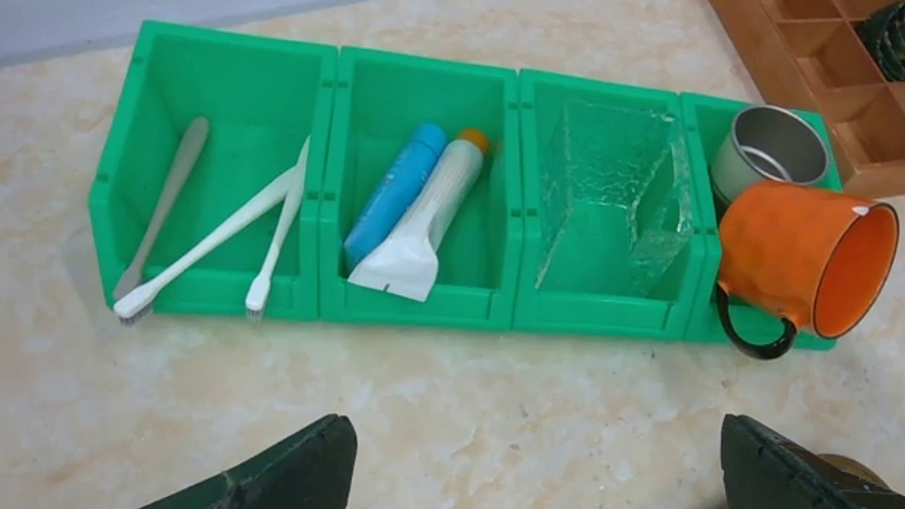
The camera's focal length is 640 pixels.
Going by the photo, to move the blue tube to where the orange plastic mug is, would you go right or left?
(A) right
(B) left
A
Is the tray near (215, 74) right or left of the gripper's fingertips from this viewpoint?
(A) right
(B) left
B
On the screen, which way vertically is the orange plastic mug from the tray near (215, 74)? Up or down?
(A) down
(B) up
A
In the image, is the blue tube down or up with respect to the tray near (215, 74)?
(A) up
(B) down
B
